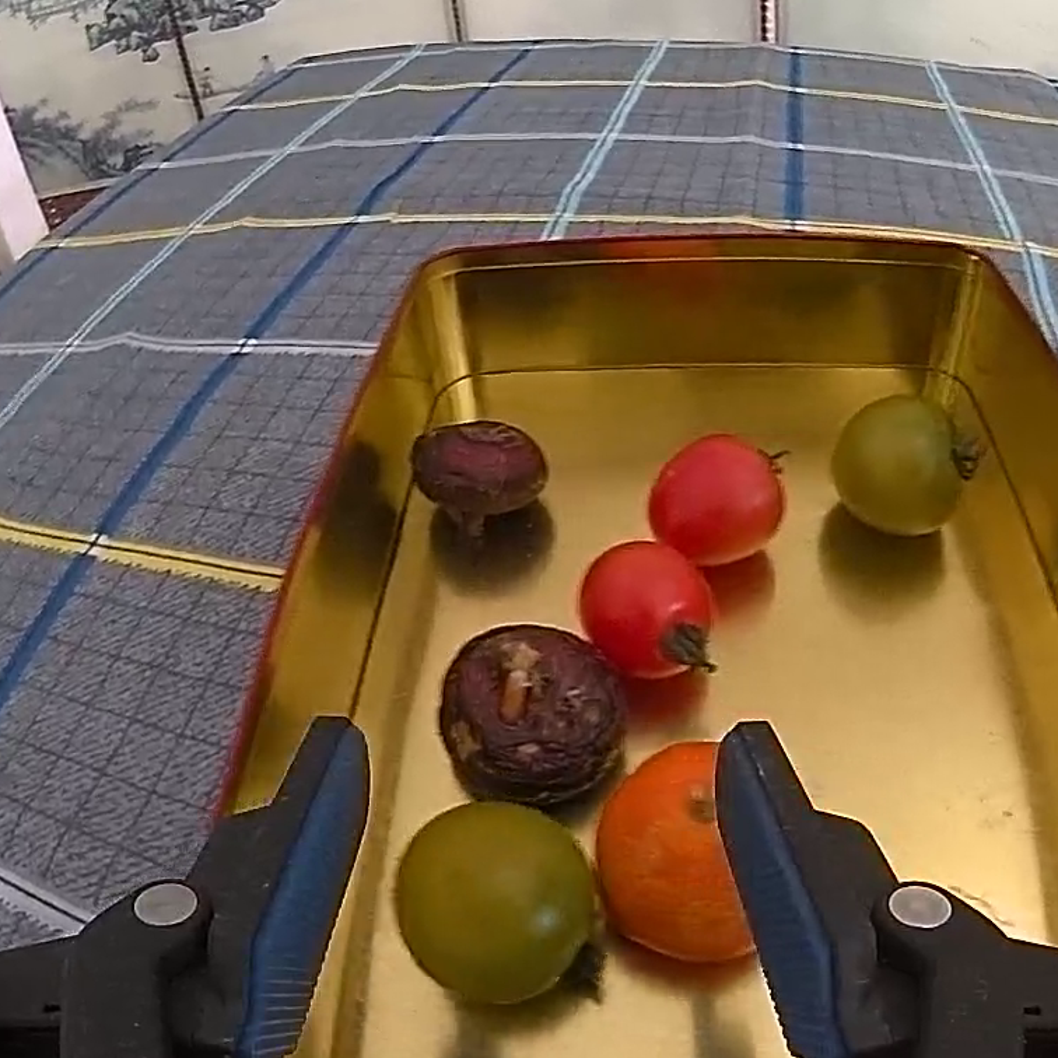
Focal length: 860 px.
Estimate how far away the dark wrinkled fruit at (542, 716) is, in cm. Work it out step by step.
Actual size ~ 3.8 cm
Endpoints: (439, 701), (626, 729)
Size in the image = sqrt((626 - 439)**2 + (729 - 701)**2) = 189 px
Depth = focal length * actual size / size in the image = 860 * 3.8 / 189 = 17.3 cm
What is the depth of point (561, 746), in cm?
16.1
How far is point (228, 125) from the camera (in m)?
0.558
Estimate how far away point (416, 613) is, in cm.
21.4
